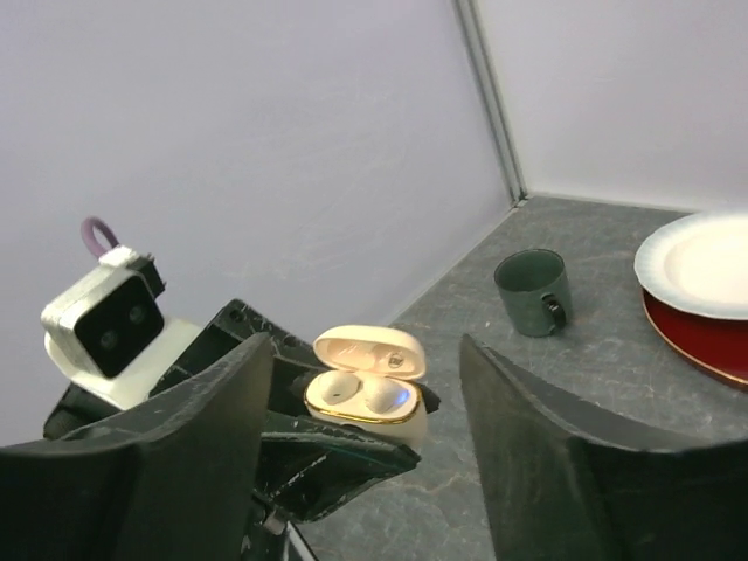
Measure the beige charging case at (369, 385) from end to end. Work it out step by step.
Actual span ≈ 4.4 cm
Edges: (362, 429), (380, 326)
Apparent span = √((380 − 362)² + (429 − 326)²) = 105 px
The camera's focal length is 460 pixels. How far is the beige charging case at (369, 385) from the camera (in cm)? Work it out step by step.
Distance = focal length × actual span / apparent span = 460 × 4.4 / 105 = 19.3 cm
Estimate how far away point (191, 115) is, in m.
0.588
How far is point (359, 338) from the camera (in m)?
0.199
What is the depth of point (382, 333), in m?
0.198
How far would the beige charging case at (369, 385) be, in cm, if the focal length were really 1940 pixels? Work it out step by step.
Distance = focal length × actual span / apparent span = 1940 × 4.4 / 105 = 81.3 cm
